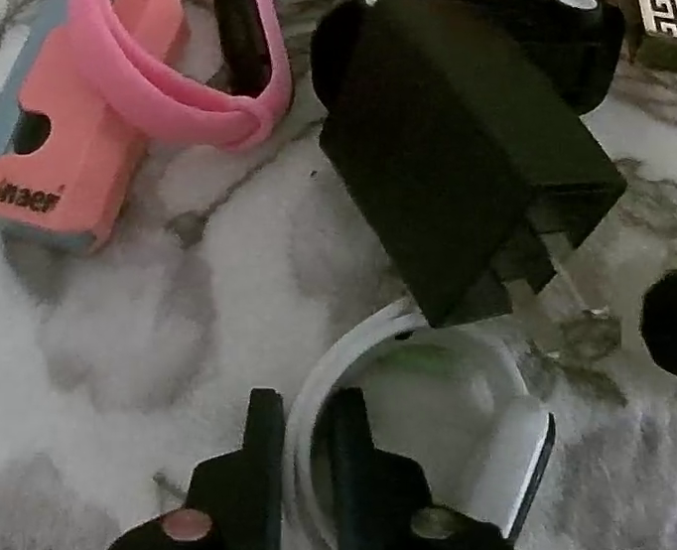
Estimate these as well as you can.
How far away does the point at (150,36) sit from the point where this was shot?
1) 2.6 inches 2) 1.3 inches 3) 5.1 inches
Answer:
3
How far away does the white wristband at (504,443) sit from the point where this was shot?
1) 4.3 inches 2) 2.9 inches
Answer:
1
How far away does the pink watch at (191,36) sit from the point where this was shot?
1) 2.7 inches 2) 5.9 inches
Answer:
2
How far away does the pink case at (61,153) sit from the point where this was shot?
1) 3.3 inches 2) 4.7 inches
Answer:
2
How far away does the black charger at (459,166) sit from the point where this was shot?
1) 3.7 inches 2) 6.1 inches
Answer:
1
